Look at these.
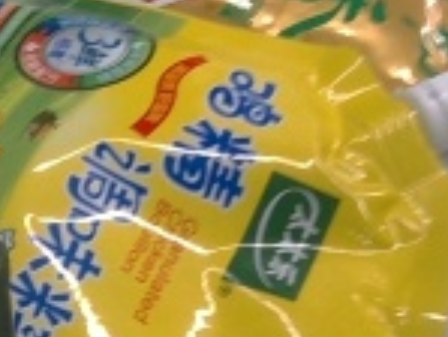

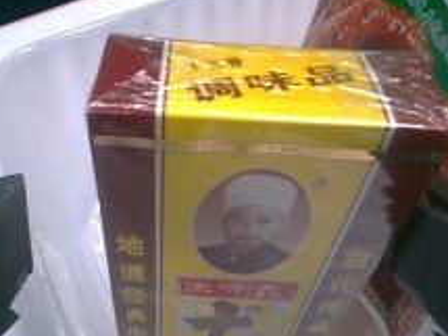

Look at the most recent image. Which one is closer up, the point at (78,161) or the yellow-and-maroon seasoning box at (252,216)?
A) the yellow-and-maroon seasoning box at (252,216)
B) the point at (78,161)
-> A
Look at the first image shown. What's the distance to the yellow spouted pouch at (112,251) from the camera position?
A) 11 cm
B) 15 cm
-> B
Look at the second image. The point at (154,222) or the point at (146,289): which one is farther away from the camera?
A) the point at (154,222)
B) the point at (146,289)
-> B
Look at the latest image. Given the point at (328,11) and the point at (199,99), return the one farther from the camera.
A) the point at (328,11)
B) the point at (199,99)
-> A
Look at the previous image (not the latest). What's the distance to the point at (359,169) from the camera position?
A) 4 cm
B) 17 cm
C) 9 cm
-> B
